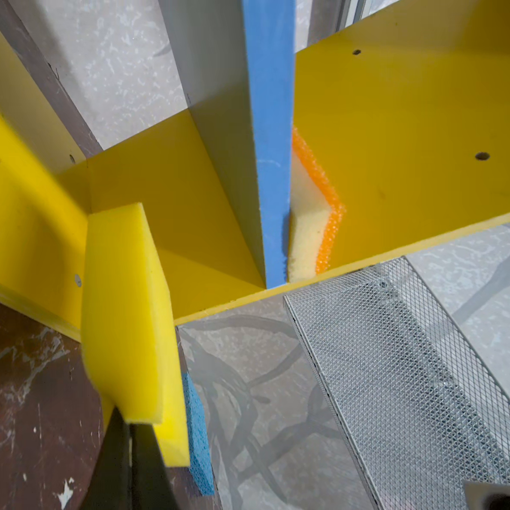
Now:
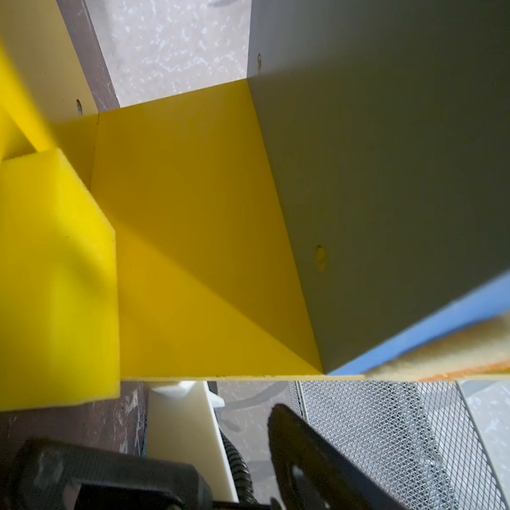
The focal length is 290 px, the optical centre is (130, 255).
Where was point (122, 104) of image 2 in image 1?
[104, 146]
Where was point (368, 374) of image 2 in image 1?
[288, 279]
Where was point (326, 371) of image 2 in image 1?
[265, 287]
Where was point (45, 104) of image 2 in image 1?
[51, 164]
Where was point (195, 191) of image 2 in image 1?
[165, 196]
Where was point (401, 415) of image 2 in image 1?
[410, 349]
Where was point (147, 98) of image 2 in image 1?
[122, 135]
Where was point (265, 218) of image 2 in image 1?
[214, 202]
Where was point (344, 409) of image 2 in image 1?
[359, 358]
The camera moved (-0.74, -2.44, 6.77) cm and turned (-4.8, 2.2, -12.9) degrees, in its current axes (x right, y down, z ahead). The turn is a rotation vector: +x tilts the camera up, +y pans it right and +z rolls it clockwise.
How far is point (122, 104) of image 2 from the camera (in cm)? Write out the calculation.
Match in image 1: (104, 146)
Lens distortion: small, but non-square pixels can throw off triangulation
Depth by eye ≈ 42.8 cm
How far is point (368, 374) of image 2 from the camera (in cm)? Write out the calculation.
Match in image 1: (288, 279)
Lens distortion: small, but non-square pixels can throw off triangulation
Depth by eye ≈ 11.2 cm
